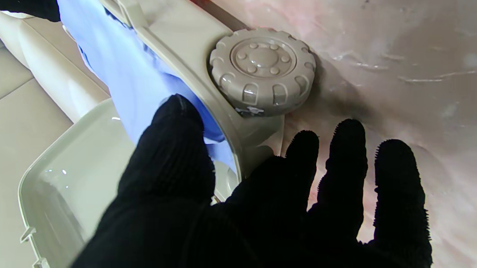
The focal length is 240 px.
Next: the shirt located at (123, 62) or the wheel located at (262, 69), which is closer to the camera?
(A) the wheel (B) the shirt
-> A
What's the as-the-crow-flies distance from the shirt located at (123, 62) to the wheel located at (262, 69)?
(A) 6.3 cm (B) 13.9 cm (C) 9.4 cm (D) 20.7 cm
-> C
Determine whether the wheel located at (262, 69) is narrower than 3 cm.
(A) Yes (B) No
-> B
